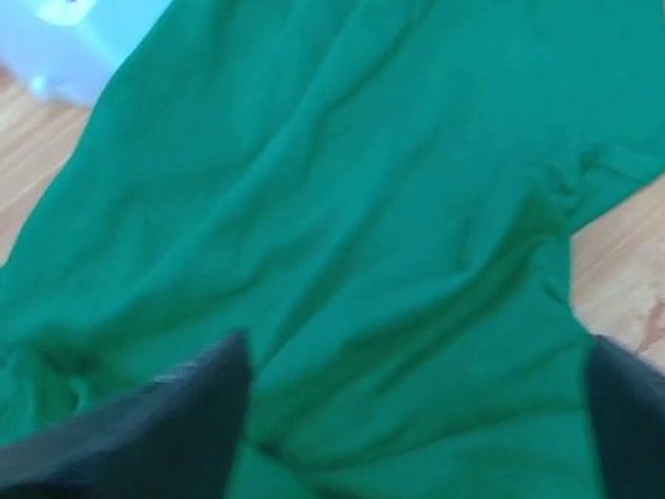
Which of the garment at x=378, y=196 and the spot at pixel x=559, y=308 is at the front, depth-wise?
The spot at pixel x=559, y=308.
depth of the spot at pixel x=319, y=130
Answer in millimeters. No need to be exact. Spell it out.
Two hundred eighty-two millimetres.
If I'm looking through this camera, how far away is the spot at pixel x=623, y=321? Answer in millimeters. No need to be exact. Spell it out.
Two hundred twenty-six millimetres.
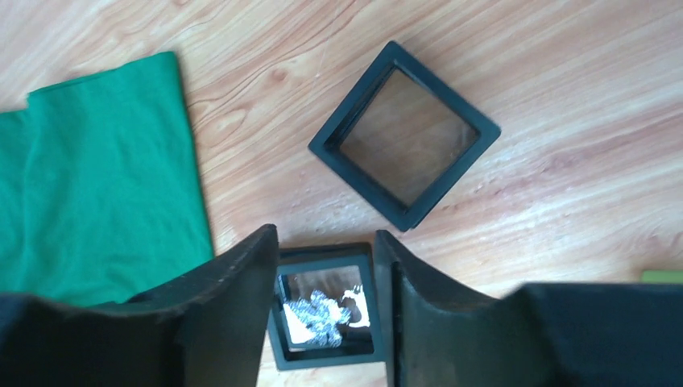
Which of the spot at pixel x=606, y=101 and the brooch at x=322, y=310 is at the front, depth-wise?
The spot at pixel x=606, y=101.
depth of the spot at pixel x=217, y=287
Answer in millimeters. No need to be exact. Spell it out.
Eighty-two millimetres.
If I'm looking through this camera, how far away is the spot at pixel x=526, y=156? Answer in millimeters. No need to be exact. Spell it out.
One hundred seventy-five millimetres.
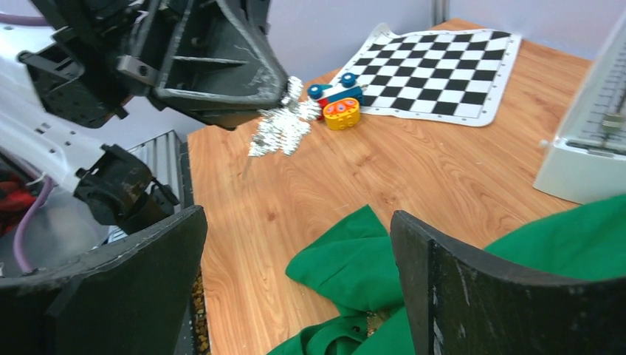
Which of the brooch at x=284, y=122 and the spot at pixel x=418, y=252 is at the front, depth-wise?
The spot at pixel x=418, y=252.
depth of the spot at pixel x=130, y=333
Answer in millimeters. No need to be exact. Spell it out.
Eighty-seven millimetres.
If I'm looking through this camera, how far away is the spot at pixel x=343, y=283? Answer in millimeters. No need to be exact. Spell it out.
Three hundred five millimetres.
